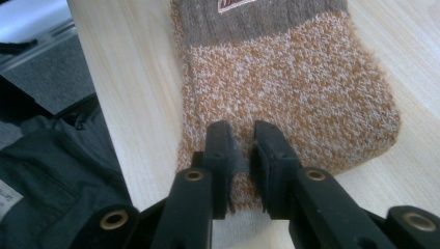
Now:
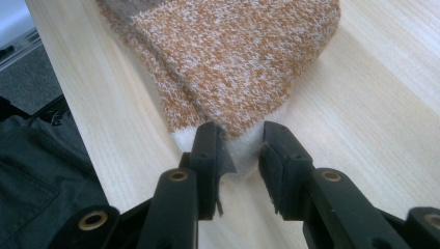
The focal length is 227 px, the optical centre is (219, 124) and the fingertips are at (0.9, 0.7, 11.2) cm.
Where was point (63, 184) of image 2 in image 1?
[85, 189]
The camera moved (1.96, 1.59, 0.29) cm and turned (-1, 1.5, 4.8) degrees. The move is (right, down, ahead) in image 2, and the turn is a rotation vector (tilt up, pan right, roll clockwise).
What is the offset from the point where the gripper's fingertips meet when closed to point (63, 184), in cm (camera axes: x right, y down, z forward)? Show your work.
Same point in image 1: (85, 189)
Lens distortion: small
Without the rotation = (85, 189) rotated by (1, -1.5, -4.8) degrees = (83, 197)
Parallax in x = 83 - 63 = 20 px
Pixels from centre = 83 - 219 = -136 px
Depth = (focal length × move right - pixels from centre × move ahead) / parallax = (227 × 1.96 - (-136) × 0.29) / 20 = (444.92 - (-39.44)) / 20 = 484.36 / 20 = 24.2 cm
Right of the camera ≈ -16.8 cm
Down from the camera ≈ 6.5 cm
Offset = (right, down, depth) - fingertips = (-16.8, 6.5, 24.2) - (0.9, 0.7, 11.2) = (-17.7, 5.8, 13.0) cm
Would the fingertips close on that exact spot? no
